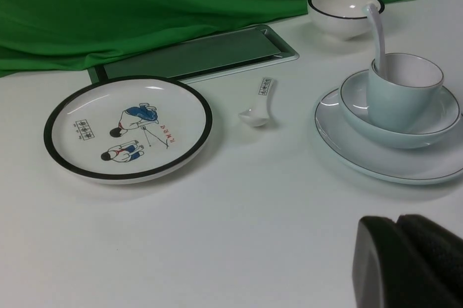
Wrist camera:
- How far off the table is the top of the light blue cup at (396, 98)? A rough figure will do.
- approximately 92 mm
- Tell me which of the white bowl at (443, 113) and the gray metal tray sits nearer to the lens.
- the white bowl
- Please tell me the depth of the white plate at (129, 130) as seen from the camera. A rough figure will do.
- approximately 530 mm
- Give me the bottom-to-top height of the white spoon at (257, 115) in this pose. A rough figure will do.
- approximately 27 mm
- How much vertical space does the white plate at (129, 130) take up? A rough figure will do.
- approximately 24 mm
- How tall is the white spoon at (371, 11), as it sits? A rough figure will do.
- approximately 142 mm
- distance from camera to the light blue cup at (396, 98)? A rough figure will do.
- approximately 461 mm
